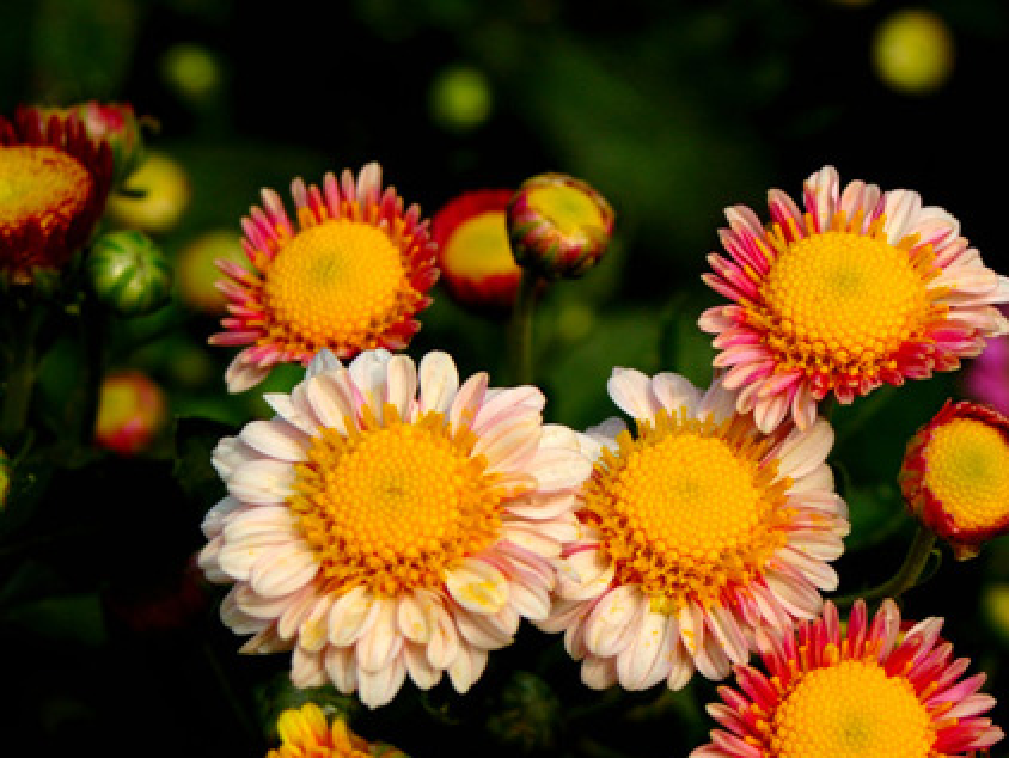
**Question:** How wide should I open the fingers to get around the yellow disc floret at <395, 503> in mm? Leave out the unit.
**Answer:** 22

**Question:** teleop here, will the flower head at <390, 524> fit between the pads at 55mm open?
**Answer:** yes

